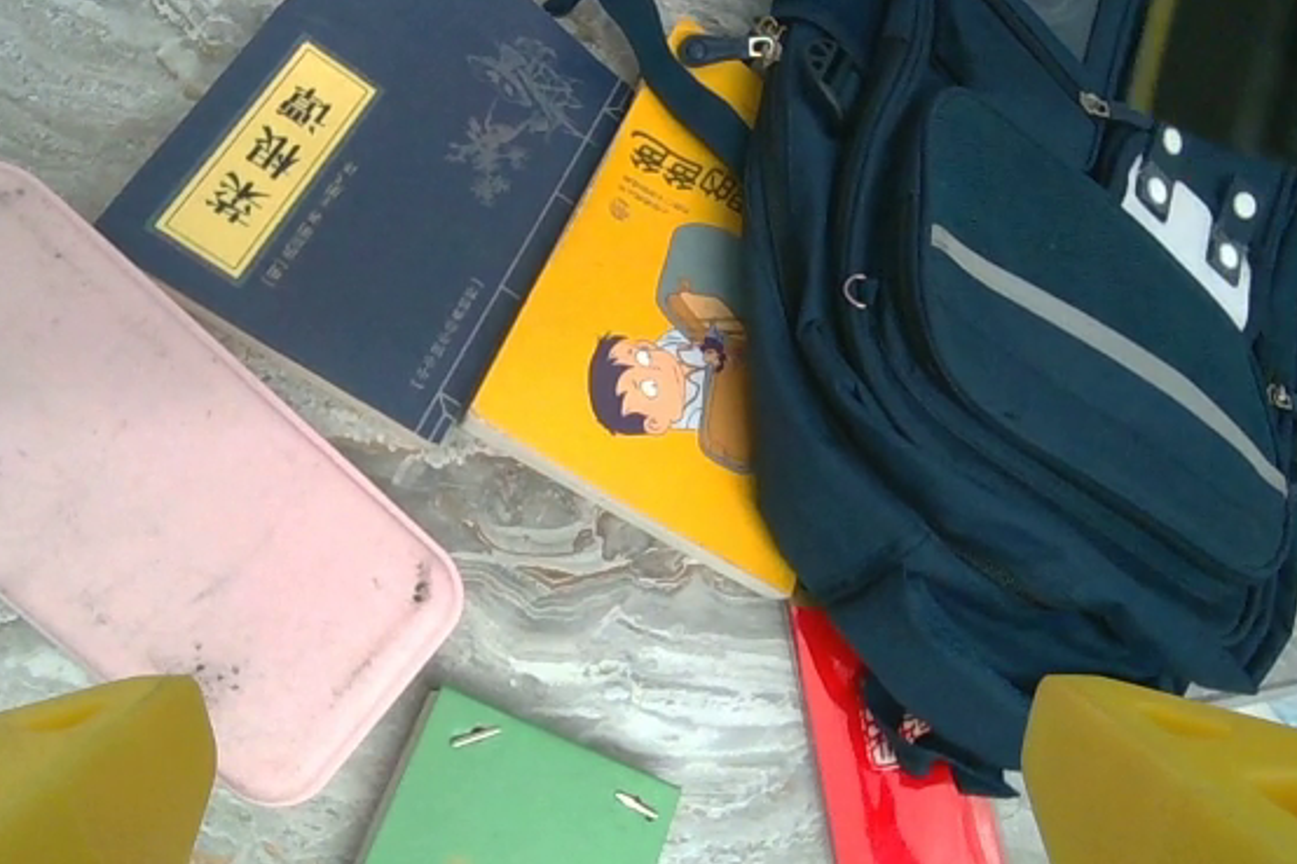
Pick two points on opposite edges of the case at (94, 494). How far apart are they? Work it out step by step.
Physical span: about 9.0 cm
Endpoints: (5, 600), (221, 345)
Span in pixels = sqrt((221 - 5)^2 + (600 - 345)^2) = 334 px
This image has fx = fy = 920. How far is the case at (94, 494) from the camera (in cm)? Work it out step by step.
Distance = focal length * physical span / span in pixels = 920 * 9.0 / 334 = 24.8 cm
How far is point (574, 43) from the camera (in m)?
0.389
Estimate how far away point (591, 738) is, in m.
0.321
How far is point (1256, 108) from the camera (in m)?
0.222
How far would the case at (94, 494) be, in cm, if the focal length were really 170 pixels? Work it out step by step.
Distance = focal length * physical span / span in pixels = 170 * 9.0 / 334 = 4.6 cm
